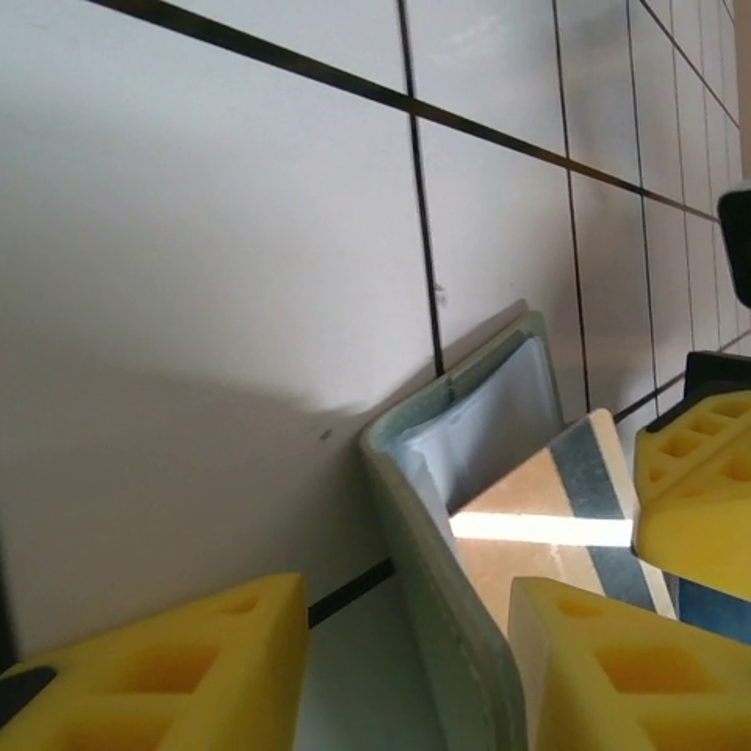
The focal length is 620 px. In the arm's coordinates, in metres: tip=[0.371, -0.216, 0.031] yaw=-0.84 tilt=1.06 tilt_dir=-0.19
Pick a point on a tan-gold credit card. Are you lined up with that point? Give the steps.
Tan-gold credit card: at (557, 493)
Spot straight below the gripper: (293, 583)
Gap right in the image: about 0.057 m
Gap up in the image: about 0.013 m
Image right, in the arm's axes = (cos(yaw), sin(yaw)) = (cos(-0.84), sin(-0.84)) = (0.667, -0.745)
Image up, in the arm's axes = (-sin(yaw), cos(yaw)) = (0.745, 0.667)
Move = gap right * image right + gap up * image up = 0.057 * (0.667, -0.745) + 0.013 * (0.745, 0.667) = (0.048, -0.034) m
New position = tip + move = (0.371, -0.216) + (0.048, -0.034) = (0.419, -0.250) m
Distance to move = sqrt(0.048^2 + (-0.034)^2) = 0.059 m
Lined up (within 0.02 m)? 0.059 >= 0.02, so no
